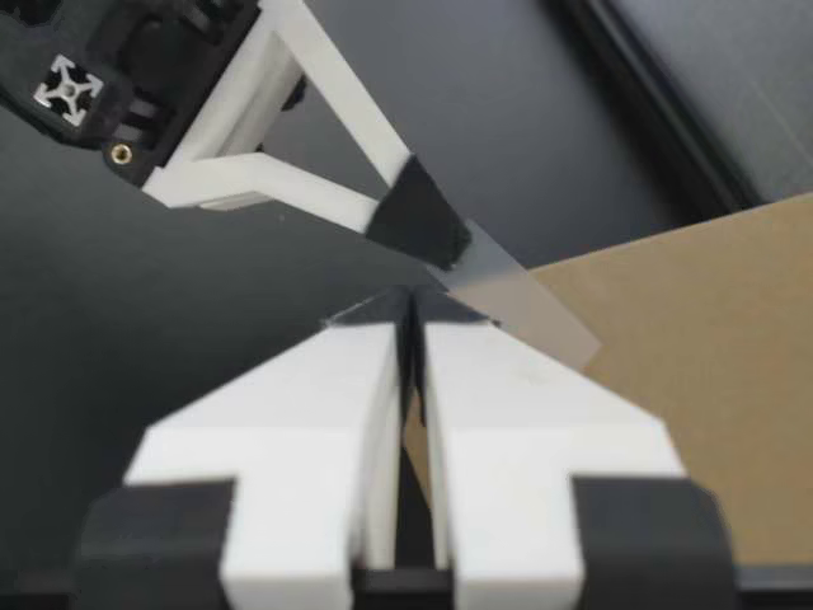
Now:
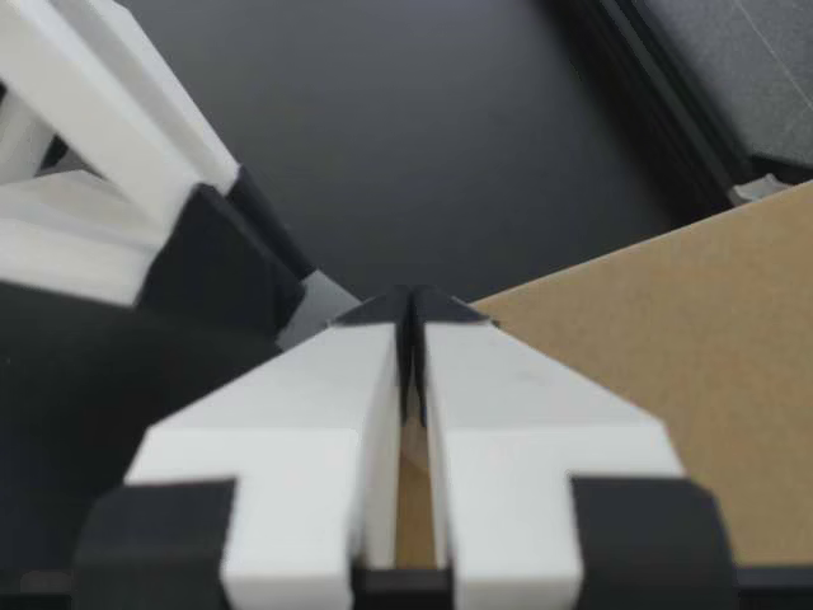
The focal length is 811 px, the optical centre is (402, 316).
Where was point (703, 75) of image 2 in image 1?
[727, 140]
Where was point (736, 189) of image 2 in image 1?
hidden
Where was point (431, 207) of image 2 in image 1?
[507, 234]
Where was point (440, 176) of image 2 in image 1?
[514, 210]
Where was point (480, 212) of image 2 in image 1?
[547, 239]
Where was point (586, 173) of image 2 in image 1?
[632, 214]
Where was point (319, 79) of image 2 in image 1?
[419, 133]
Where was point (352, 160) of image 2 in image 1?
[445, 195]
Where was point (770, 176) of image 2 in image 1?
hidden
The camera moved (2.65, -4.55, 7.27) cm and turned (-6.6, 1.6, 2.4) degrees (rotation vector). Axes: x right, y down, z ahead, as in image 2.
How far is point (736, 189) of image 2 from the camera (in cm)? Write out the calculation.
Same point in image 1: hidden, so can't triangulate
Depth by eye ≈ 31.9 cm
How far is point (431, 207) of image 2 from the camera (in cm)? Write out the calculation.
Same point in image 1: (507, 234)
Lens distortion: small
With the camera's turn undone = (507, 234) rotated by (6.6, -1.6, -2.4) degrees = (480, 135)
Parallax in y = 135 − 207 = -72 px
Pixels from centre = 135 − 316 = -181 px
Depth = (focal length × move down − pixels from centre × move ahead) / parallax = (811 × (-4.55) − (-181) × 7.27) / (-72) = (-3690.05 − (-1315.87)) / (-72) = -2374.18 / (-72) = 33.0 cm
